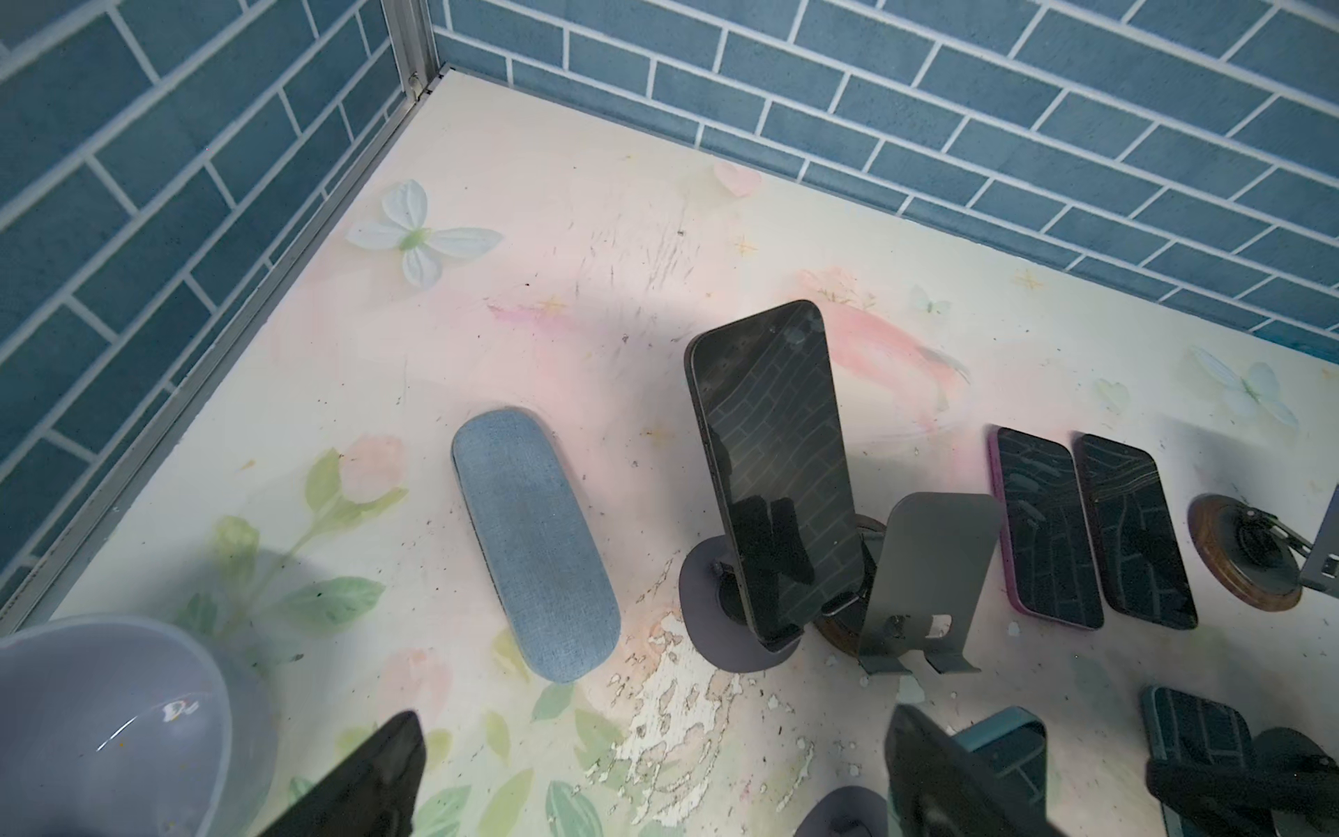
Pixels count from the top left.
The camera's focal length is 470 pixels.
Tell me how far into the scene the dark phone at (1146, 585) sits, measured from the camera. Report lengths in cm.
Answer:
I'd say 36.7 centimeters.
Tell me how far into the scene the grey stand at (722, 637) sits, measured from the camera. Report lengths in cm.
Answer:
I'd say 30.0 centimeters.
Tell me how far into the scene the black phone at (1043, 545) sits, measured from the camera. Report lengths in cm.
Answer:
I'd say 36.4 centimeters.
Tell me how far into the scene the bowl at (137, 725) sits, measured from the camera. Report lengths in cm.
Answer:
I'd say 22.5 centimeters.
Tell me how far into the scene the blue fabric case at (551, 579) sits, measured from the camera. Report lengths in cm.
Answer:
I'd say 26.4 centimeters.
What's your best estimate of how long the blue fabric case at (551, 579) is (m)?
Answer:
0.160 meters.
